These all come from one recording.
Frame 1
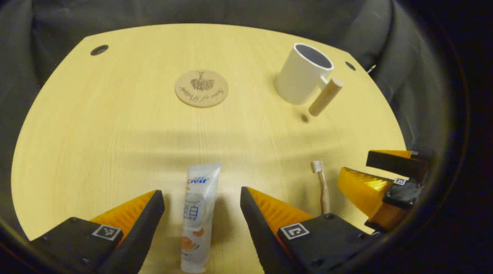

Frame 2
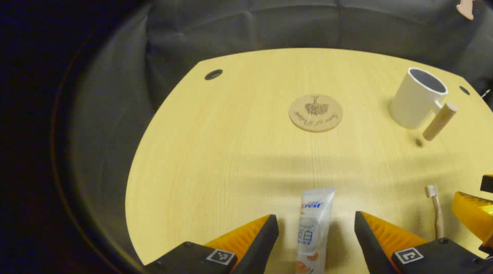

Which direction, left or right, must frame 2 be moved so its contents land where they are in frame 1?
left
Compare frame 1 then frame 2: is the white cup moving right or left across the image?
right
